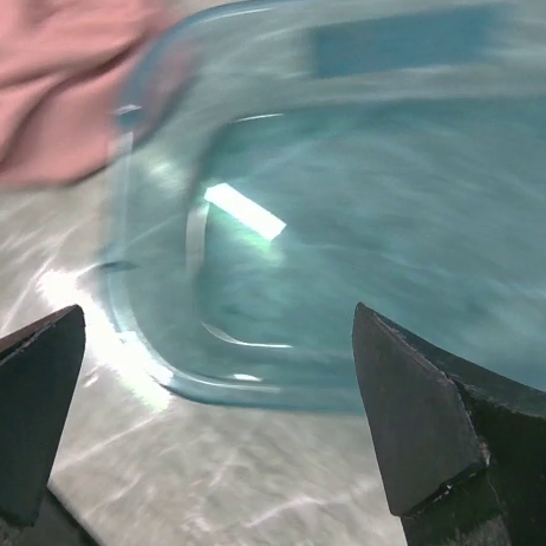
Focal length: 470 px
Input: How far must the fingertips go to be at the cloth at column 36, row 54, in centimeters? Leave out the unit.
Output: 29.4
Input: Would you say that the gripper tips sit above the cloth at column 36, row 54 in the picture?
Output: no
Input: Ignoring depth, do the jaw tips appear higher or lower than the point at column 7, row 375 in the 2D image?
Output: higher
